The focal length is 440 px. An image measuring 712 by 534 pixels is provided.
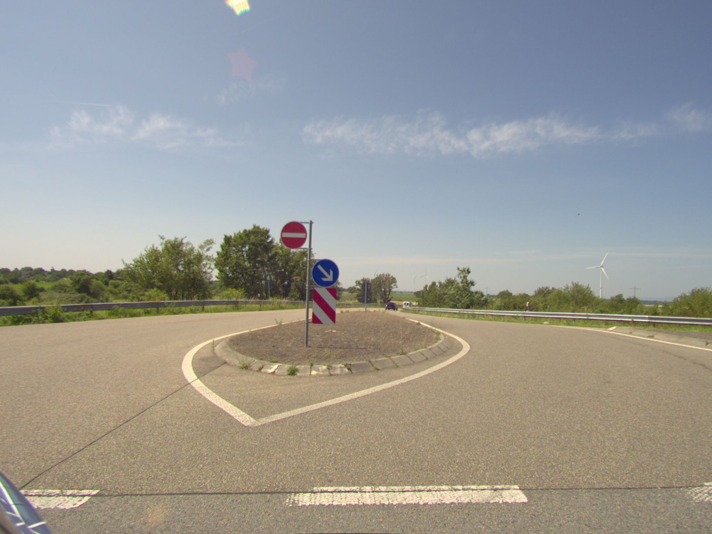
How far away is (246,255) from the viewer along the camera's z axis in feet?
143

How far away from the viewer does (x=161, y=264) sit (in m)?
29.8

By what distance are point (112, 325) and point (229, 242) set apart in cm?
3081

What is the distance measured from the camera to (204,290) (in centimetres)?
3442

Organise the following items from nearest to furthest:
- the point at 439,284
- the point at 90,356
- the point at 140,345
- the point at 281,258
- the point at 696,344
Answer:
1. the point at 90,356
2. the point at 140,345
3. the point at 696,344
4. the point at 281,258
5. the point at 439,284

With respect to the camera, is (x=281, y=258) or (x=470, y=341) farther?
(x=281, y=258)

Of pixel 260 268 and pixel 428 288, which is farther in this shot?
pixel 428 288

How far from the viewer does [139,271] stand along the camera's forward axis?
29987 mm

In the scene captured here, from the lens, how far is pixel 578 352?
33.1 feet

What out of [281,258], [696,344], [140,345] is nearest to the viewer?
[140,345]

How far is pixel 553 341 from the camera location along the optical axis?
38.3ft

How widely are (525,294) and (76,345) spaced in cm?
3385

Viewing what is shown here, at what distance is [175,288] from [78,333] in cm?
1855

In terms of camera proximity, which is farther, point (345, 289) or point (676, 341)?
point (676, 341)

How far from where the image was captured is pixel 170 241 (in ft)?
106

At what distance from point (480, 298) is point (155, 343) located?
4022 centimetres

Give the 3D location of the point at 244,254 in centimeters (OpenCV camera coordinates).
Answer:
(-1180, -131, 4672)

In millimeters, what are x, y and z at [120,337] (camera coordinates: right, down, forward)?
(-6337, 1848, 11918)

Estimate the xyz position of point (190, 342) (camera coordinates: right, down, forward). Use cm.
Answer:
(-414, 185, 1109)

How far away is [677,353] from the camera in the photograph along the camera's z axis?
9922 millimetres

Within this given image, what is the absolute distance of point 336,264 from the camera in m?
9.36

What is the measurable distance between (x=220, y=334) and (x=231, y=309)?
58.4ft

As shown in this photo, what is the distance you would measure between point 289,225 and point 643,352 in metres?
8.28
